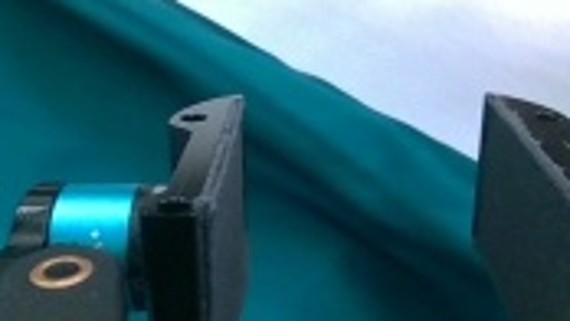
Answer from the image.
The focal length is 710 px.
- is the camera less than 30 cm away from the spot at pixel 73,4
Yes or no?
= Yes.
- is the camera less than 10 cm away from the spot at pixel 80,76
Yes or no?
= No.
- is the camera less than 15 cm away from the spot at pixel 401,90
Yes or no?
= No.
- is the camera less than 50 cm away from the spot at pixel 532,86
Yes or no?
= Yes.
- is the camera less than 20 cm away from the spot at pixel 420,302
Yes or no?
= Yes.
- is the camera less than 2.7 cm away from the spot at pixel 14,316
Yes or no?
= No.
